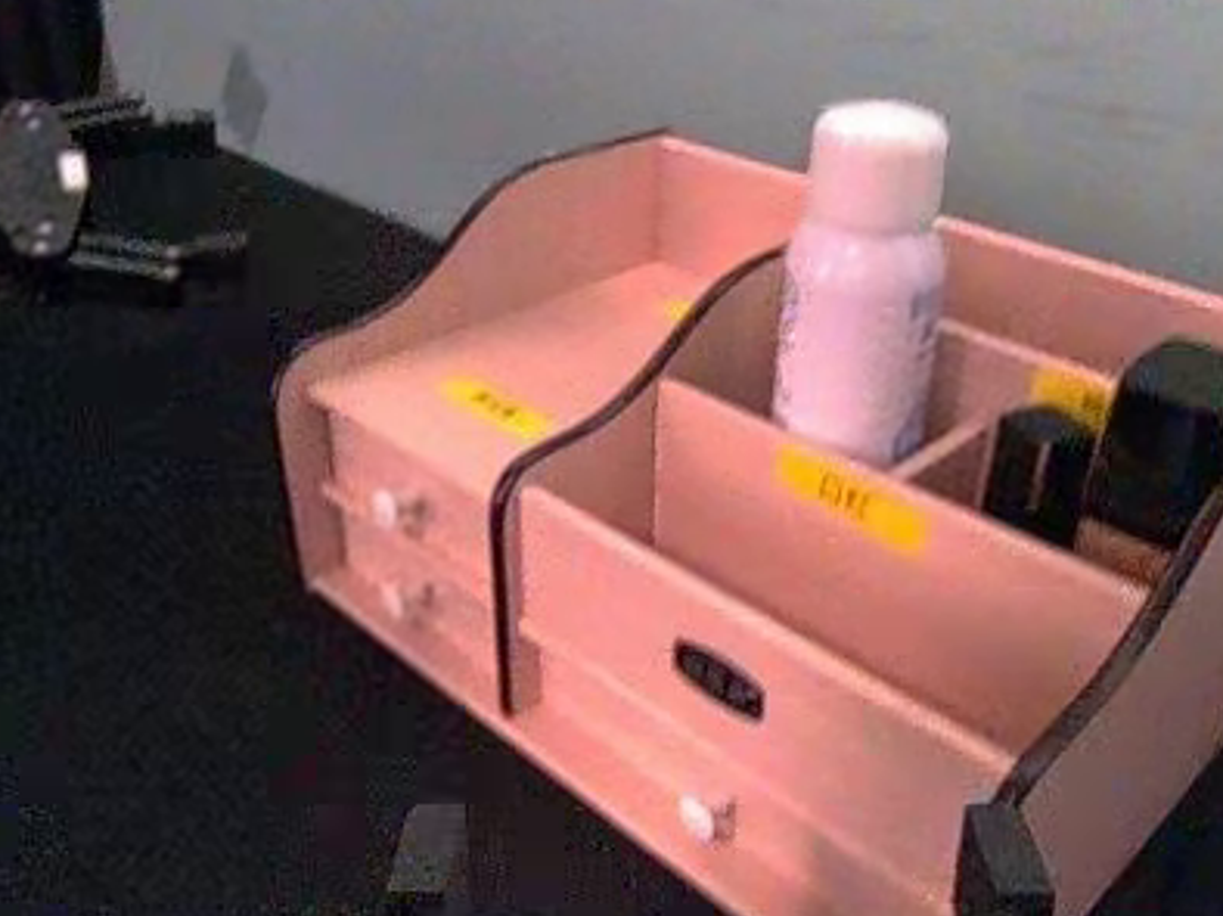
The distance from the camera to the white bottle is 13 in.
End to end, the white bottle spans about 4 in.
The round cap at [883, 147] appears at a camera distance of 12 in.
